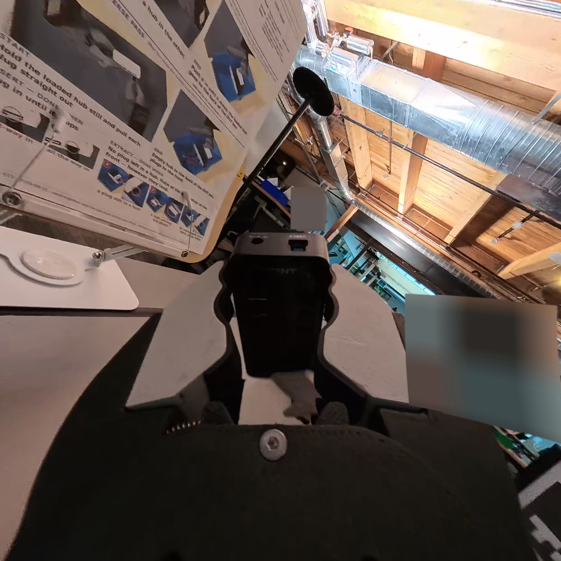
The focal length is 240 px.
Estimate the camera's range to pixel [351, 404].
6.5 centimeters, roughly.
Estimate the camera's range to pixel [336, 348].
7.6 centimeters, roughly.
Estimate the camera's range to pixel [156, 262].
213.1 centimeters, roughly.
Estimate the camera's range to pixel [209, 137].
34.8 centimeters, roughly.
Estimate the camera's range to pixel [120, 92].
24.8 centimeters, roughly.
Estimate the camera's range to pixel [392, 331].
8.2 centimeters, roughly.
